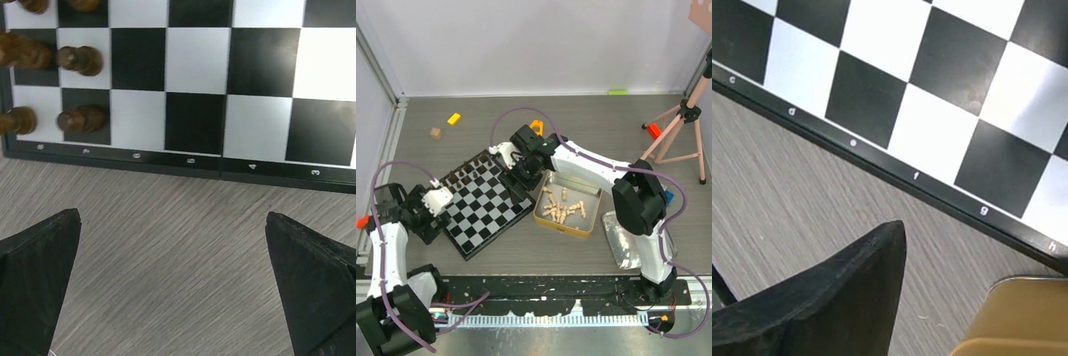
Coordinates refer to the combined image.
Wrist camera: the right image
Taking depth into account, what's the distance between point <759, 304> and the board at <924, 39>? (Unit: inches) Return JSON. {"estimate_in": 5.0}
the depth at point <1029, 334>? (Unit: inches) Return JSON. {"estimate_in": 7.2}
Give the depth of the board at <924, 39> relative to the camera. (Unit: inches) Return JSON. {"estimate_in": 7.6}
Estimate depth: point <759, 304>. (Unit: inches) Return JSON. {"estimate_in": 3.8}
Estimate depth: point <1062, 219>. (Unit: inches) Return JSON. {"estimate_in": 7.4}
Is point <1012, 313> less than 18 inches from the camera? Return JSON. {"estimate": true}
Tell me if point <1029, 92> is nearer to the camera than 9 inches. Return JSON. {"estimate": true}
Distance from camera to point <833, 328>: does it exceed 6 inches? Return JSON. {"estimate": false}
